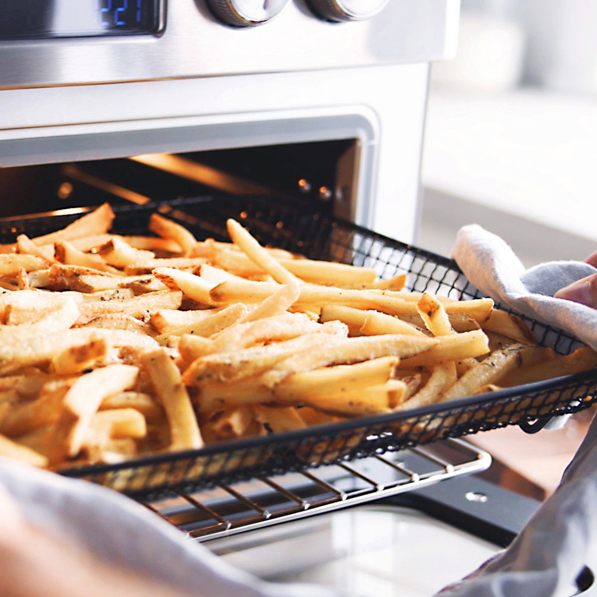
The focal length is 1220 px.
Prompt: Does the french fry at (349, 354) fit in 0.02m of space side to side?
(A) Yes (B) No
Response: A

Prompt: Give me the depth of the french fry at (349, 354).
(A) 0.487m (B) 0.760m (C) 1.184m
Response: A

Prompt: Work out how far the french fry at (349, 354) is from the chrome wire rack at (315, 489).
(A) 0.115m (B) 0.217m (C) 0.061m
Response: B

